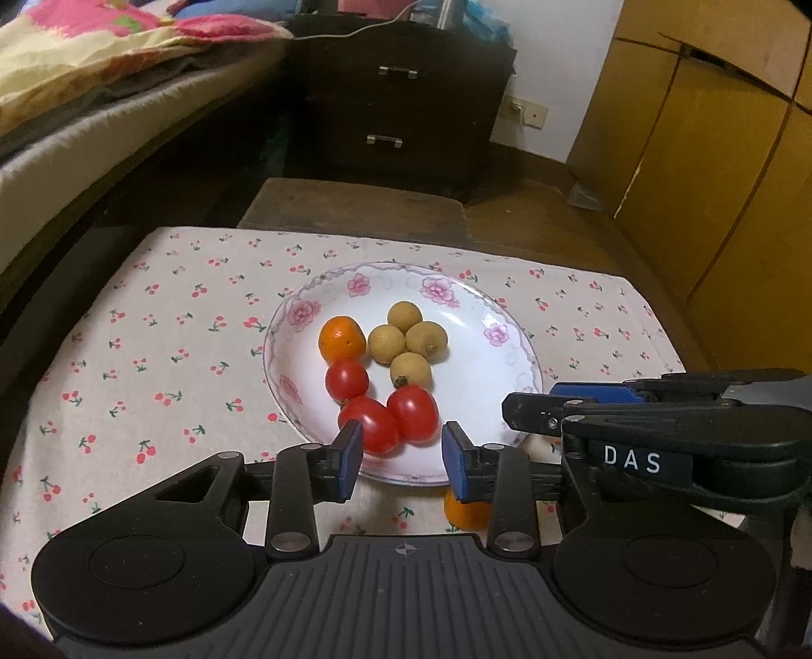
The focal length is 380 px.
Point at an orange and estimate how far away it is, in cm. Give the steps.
Location: (342, 339)
Opposite edges: (318, 342), (364, 335)
Size in the image = sqrt((364 - 318)^2 + (342 - 335)^2) = 47 px
Actual size: about 3.0 cm
Depth = focal length * actual size / size in the image = 380 * 3.0 / 47 = 24.3 cm
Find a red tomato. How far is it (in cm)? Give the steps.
Location: (381, 435)
Opposite edges: (347, 404), (394, 447)
Size in the image = sqrt((394 - 347)^2 + (447 - 404)^2) = 64 px
Actual size: about 3.6 cm
Depth = focal length * actual size / size in the image = 380 * 3.6 / 64 = 21.4 cm
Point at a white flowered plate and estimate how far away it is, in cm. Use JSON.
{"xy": [488, 362], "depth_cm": 28.3}
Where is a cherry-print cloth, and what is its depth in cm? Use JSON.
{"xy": [156, 383], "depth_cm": 22.1}
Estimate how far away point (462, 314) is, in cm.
30.6
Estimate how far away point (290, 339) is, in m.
0.248
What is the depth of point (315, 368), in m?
0.250
